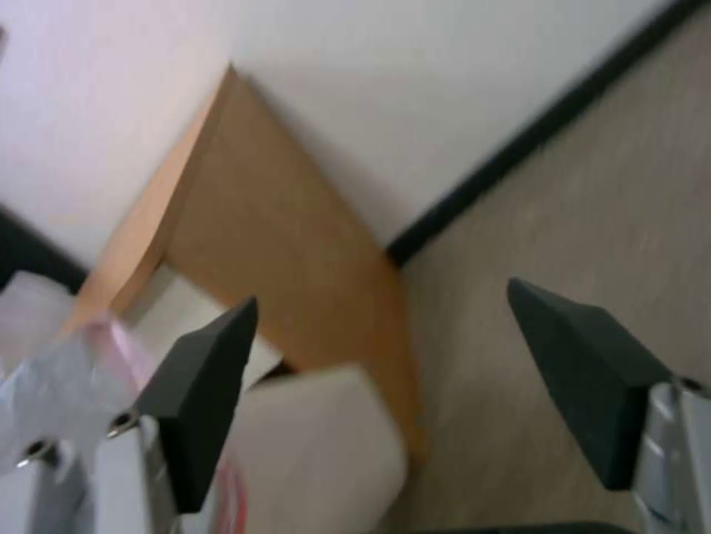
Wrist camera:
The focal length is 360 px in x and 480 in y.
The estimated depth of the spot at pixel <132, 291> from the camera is 11.6 inches.
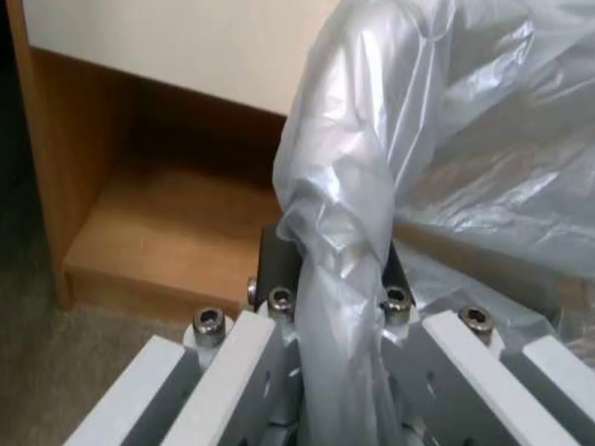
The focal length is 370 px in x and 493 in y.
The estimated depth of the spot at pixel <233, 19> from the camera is 10.9 inches.
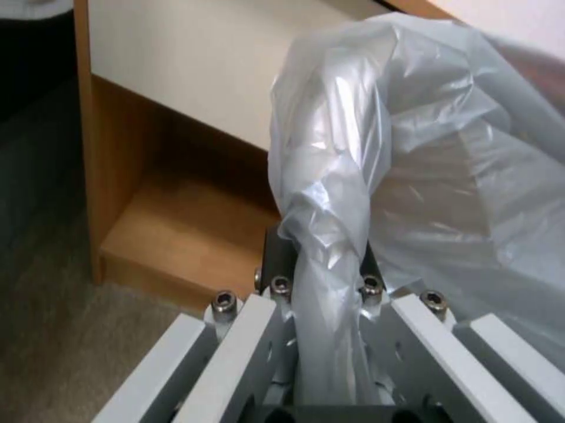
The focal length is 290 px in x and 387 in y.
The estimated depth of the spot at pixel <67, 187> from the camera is 19.8 inches.
